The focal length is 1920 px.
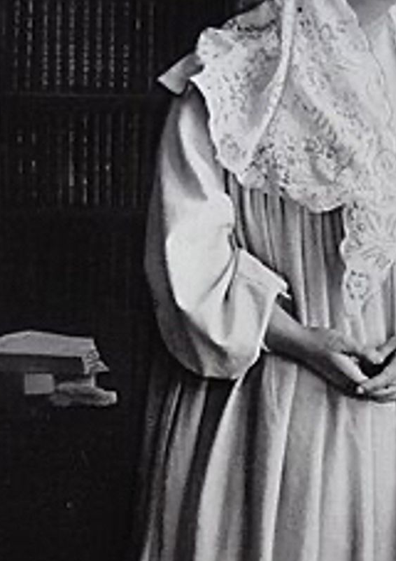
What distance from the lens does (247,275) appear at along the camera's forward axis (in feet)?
6.55

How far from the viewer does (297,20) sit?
1995mm

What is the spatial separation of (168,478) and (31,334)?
0.42 meters

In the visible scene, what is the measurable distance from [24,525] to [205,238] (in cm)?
54

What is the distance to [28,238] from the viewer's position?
2.45 meters

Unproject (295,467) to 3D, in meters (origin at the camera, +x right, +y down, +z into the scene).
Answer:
(0.10, 0.20, 2.01)

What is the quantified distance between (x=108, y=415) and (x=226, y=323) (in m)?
0.32

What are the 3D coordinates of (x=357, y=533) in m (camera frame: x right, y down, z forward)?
(0.17, 0.27, 2.01)

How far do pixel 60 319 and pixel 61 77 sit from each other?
1.01 ft

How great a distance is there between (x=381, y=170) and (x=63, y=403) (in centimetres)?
50

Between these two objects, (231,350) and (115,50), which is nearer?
(231,350)

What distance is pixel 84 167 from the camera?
7.90ft

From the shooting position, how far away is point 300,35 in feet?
6.56

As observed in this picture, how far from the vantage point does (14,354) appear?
239 cm

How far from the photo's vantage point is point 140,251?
2.16m

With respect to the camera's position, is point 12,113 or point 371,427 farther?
point 12,113

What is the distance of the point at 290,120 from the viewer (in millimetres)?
2008

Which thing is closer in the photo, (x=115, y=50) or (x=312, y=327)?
(x=312, y=327)

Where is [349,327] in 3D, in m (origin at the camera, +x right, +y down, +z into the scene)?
(0.16, 0.05, 2.01)

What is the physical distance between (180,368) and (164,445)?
0.09 m

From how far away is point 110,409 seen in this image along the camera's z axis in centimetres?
225
